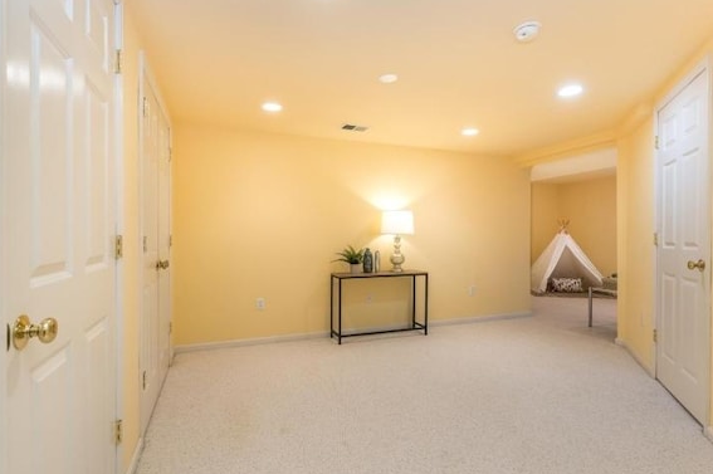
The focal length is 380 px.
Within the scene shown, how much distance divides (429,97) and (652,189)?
1.96m

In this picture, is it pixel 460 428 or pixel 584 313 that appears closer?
pixel 460 428

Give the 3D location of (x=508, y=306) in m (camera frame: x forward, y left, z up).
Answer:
(5.25, -2.07, -0.94)

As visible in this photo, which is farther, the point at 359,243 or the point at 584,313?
the point at 584,313

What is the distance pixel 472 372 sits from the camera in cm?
315

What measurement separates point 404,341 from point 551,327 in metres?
1.94

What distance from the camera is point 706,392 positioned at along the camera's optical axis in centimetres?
219

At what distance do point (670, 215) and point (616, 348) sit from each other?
5.46 feet

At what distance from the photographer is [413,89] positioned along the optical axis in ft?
9.43

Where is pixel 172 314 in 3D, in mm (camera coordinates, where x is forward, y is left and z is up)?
(3594, 1740, -739)

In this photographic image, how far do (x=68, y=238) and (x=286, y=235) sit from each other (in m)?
2.97

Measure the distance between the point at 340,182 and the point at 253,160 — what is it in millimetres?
974

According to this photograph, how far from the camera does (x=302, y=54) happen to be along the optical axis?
91.7 inches

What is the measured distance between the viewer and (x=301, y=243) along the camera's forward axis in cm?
414

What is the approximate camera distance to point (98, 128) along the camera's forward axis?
4.49 ft

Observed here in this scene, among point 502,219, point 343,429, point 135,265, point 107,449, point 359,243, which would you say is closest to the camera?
point 107,449

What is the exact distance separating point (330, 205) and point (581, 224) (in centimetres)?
601

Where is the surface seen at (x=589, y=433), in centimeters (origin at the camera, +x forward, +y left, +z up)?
(219, -132, -112)

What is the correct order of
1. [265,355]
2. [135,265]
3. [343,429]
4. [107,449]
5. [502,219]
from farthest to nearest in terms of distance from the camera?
[502,219] → [265,355] → [343,429] → [135,265] → [107,449]

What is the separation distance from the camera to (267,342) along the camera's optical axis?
13.0ft

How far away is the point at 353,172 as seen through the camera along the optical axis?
4.39m

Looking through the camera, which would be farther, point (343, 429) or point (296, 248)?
point (296, 248)

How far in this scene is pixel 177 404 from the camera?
2.53 m
